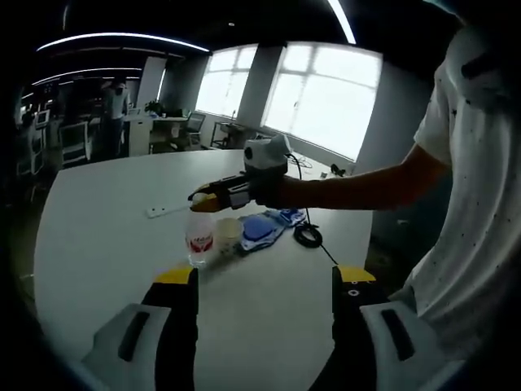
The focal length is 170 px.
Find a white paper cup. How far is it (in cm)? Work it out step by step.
Position in the image: (229, 228)
Opposite edges: (226, 254), (230, 218)
Apparent size = √((230 − 226)² + (254 − 218)²) = 36 px
Physical size ≈ 8.7 cm
Depth = focal length × physical size / apparent size = 170 × 8.7 / 36 = 41.1 cm
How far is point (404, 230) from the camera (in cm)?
161.9
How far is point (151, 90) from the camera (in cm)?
396.8
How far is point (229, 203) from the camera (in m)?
0.274
